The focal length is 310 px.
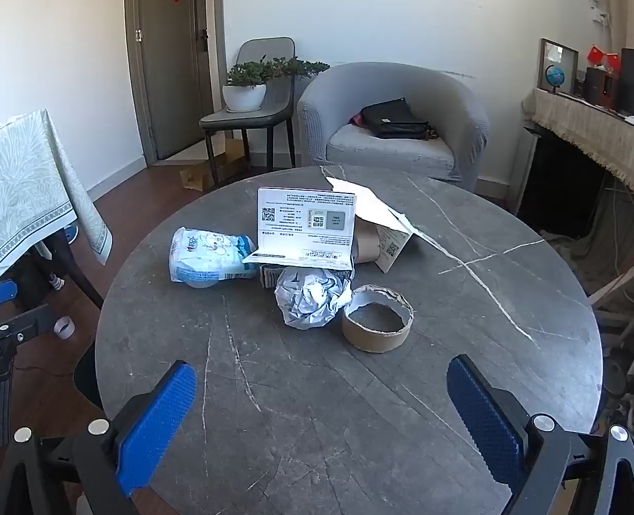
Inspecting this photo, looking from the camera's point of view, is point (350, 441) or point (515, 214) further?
point (515, 214)

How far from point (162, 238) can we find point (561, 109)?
147.1 centimetres

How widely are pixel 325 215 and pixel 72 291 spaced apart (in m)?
1.310

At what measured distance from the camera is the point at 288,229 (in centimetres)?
24.1

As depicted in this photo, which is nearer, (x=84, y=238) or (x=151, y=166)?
(x=84, y=238)

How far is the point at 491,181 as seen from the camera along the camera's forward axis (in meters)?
1.538

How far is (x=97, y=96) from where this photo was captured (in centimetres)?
153.6

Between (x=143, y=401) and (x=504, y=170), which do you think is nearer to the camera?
(x=143, y=401)

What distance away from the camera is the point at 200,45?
2.215 meters

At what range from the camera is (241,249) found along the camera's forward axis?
268 millimetres

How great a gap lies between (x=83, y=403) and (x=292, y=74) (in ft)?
5.257

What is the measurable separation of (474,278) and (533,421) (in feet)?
0.714

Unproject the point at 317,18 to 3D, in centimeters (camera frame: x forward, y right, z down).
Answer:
(130.5, -0.4, -128.0)

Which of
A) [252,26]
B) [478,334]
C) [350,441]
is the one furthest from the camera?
[252,26]

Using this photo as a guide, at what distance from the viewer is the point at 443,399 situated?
167 millimetres

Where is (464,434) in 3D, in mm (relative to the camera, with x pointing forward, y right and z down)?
(147, 87, 104)

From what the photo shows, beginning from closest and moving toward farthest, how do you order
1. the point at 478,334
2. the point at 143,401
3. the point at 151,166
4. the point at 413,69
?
1. the point at 143,401
2. the point at 478,334
3. the point at 413,69
4. the point at 151,166

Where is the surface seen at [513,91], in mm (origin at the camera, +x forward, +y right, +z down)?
(1222, 1022, -887)

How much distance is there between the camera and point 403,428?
0.155 m

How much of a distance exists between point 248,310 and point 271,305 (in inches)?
0.74

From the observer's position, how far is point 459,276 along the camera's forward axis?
0.261 m

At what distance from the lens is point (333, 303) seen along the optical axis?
0.197m

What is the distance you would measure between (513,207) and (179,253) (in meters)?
1.632
